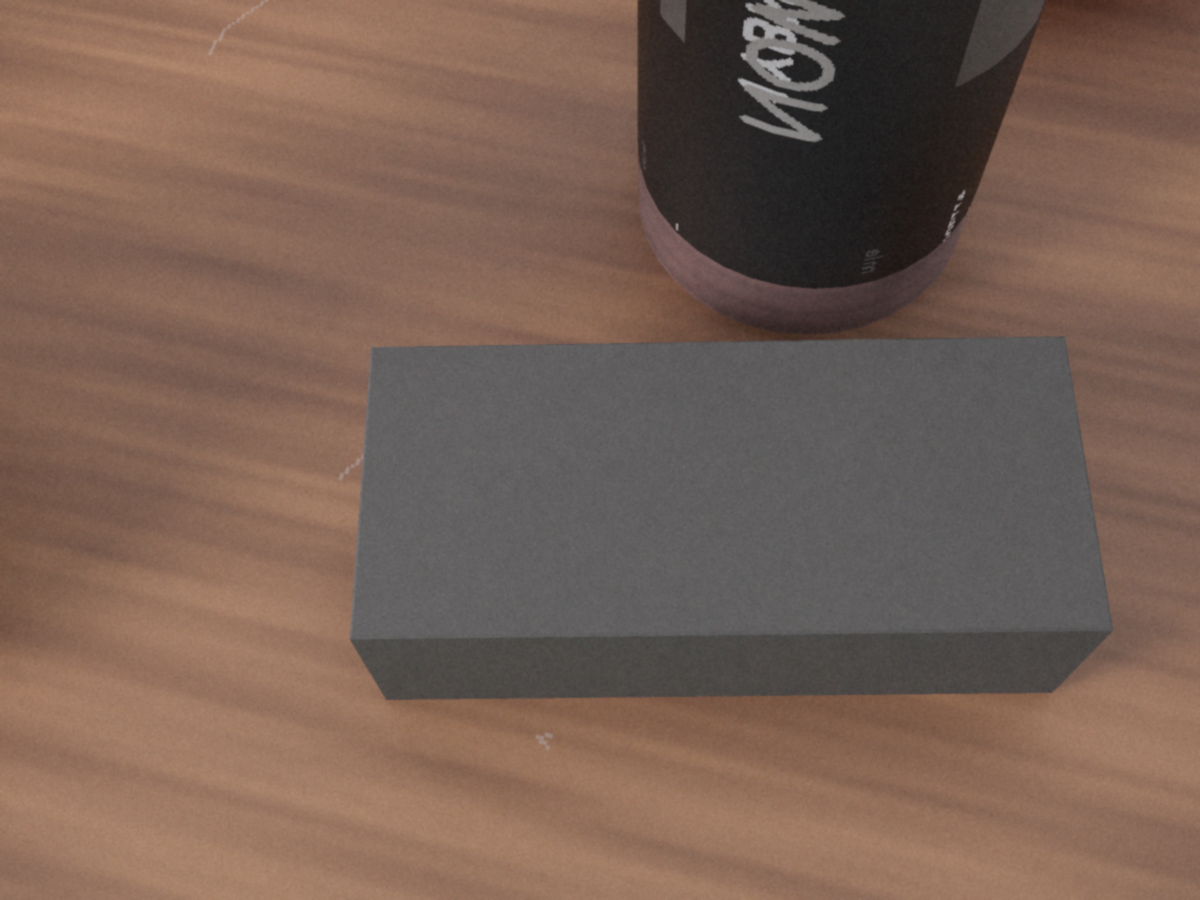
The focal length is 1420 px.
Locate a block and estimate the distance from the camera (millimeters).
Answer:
[725,520], 194 millimeters

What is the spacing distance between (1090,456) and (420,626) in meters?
0.114

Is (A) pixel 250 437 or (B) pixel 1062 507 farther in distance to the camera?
(A) pixel 250 437

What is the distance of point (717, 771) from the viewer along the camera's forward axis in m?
0.210

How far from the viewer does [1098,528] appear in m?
0.225

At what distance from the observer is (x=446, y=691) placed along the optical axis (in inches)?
8.32

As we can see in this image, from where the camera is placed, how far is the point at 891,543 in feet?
0.629

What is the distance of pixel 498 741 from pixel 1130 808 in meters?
0.093

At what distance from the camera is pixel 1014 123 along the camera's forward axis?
25.9 cm

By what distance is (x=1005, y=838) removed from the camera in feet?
0.673

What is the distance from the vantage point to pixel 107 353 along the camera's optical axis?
0.797 ft

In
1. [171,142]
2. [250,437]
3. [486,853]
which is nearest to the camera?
[486,853]

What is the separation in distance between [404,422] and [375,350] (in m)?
0.013

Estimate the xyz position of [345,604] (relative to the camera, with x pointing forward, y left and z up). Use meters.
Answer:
(0.223, 0.040, -0.024)

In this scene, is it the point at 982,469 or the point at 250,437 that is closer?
the point at 982,469

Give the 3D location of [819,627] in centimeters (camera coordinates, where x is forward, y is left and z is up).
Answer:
(18.7, -2.9, -2.3)

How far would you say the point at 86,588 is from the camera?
0.738 ft

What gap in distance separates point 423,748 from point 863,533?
73 millimetres
